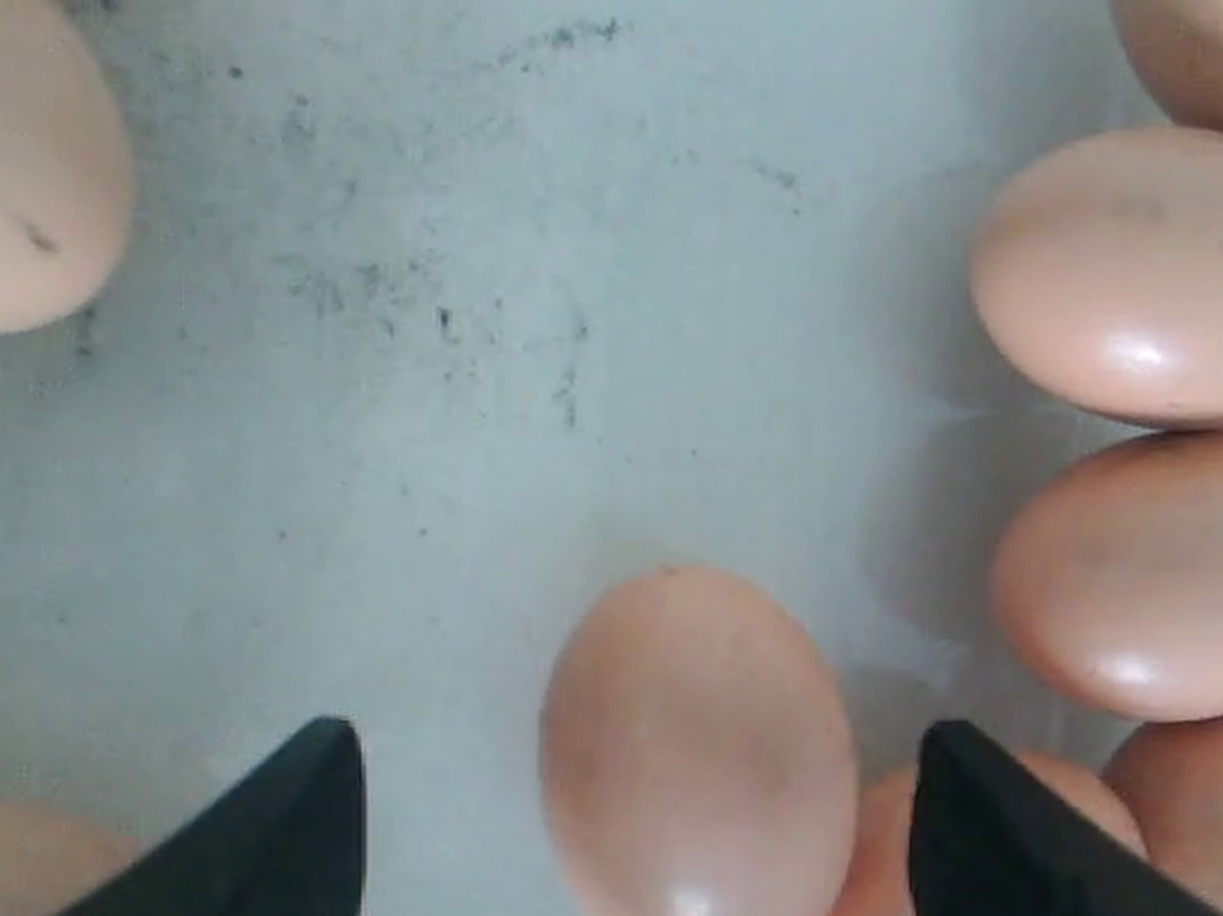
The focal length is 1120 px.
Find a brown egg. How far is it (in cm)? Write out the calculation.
Location: (1187, 573)
Edge pixels: (1182, 435), (1182, 719)
Apparent size = 719 - 435 = 284 px
Actual size ≈ 4.1 cm
Depth = focal length · actual size / apparent size = 1120 · 4.1 / 284 = 16.2 cm
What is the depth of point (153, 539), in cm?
15.1
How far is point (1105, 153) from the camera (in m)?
0.157
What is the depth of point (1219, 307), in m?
0.152
